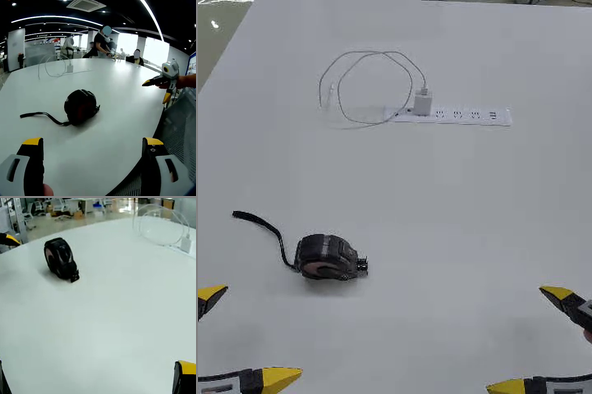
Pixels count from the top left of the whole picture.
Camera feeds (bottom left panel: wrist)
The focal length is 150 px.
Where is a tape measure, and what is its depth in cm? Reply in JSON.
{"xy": [62, 259], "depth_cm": 31.6}
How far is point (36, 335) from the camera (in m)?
0.216
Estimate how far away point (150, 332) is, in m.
0.206
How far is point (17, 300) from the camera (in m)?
0.291
